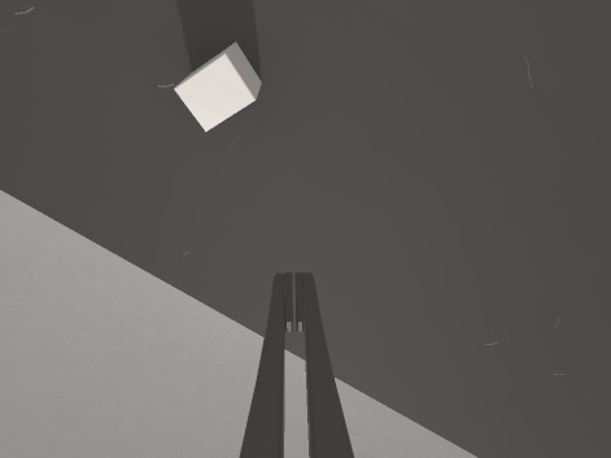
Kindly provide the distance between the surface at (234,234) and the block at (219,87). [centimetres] about 11.6 cm
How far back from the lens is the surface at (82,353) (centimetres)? about 135.5 cm
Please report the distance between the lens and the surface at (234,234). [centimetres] about 27.7 cm
